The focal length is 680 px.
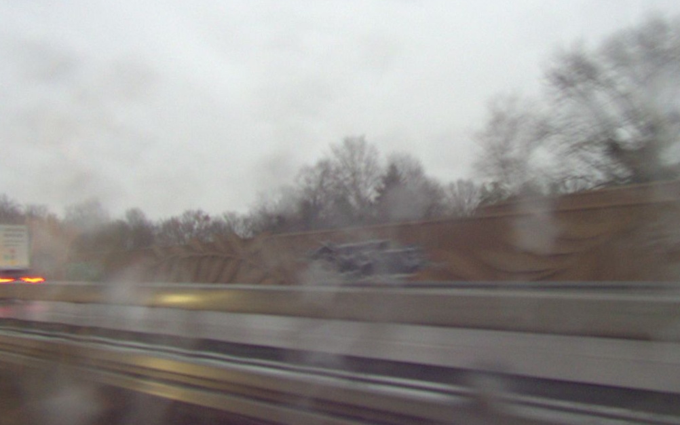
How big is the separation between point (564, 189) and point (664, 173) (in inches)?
216

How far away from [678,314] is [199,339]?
11.2 metres

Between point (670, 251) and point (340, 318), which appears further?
point (670, 251)

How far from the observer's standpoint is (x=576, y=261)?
67.9ft

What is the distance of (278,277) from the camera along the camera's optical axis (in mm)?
35430

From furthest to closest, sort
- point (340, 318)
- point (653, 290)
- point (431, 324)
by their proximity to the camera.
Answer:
1. point (653, 290)
2. point (340, 318)
3. point (431, 324)

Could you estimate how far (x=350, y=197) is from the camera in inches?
3155

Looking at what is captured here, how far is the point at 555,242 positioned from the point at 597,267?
168cm

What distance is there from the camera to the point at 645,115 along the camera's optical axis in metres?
35.2

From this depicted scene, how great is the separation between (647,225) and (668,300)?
11.0ft

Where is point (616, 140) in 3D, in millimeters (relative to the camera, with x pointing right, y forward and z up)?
(16047, 39014, 4023)

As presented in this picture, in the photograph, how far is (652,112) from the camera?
111ft

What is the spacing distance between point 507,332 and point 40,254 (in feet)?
181

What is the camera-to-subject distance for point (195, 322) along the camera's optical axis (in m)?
5.22

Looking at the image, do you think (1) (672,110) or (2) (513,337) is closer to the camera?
(2) (513,337)

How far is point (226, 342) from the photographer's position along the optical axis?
12484mm

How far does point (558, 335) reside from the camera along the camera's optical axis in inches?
120

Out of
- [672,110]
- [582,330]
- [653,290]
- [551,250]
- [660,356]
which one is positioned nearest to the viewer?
[660,356]

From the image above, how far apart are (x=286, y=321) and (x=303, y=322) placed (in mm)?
107

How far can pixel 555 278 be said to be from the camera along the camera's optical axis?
21.2 meters

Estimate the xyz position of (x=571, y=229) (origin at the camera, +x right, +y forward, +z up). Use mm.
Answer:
(7233, 20875, -516)

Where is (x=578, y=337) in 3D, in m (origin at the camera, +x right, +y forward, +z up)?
(1.07, 2.97, -0.55)

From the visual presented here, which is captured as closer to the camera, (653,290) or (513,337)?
(513,337)
